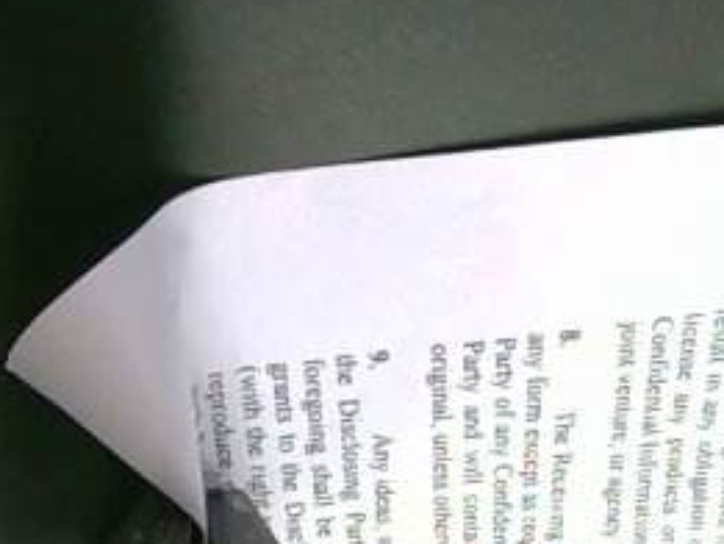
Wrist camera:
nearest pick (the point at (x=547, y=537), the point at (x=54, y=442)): The point at (x=54, y=442)
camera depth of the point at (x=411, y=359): 15 centimeters
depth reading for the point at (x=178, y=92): 13 centimeters
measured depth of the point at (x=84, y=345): 14 centimeters
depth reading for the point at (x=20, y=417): 14 centimeters
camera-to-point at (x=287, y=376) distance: 14 centimeters
